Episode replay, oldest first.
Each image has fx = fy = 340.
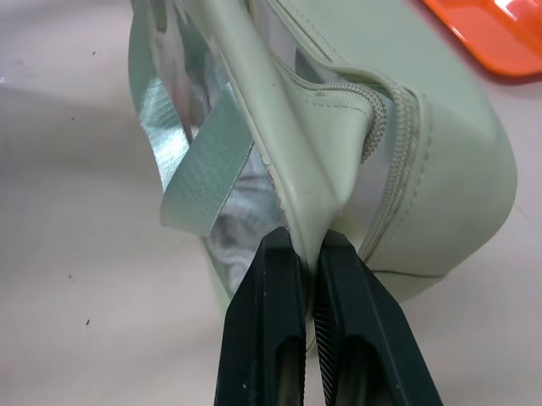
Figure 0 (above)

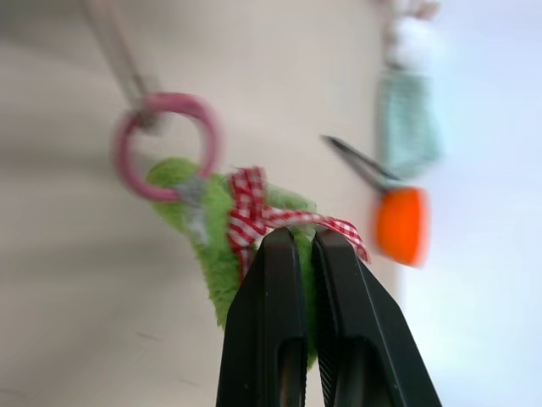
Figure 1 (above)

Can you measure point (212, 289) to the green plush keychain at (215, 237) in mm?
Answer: approximately 14 millimetres
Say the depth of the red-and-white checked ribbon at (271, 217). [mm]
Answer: approximately 97 millimetres
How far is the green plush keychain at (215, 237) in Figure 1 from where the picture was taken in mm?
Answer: approximately 92 millimetres
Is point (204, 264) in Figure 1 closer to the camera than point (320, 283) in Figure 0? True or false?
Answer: false
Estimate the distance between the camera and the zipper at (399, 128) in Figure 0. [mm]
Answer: approximately 82 millimetres
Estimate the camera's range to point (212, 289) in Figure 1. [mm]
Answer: approximately 92 millimetres
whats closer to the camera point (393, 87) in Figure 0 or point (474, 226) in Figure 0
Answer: point (393, 87) in Figure 0
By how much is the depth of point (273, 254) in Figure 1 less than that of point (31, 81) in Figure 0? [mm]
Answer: 244 millimetres
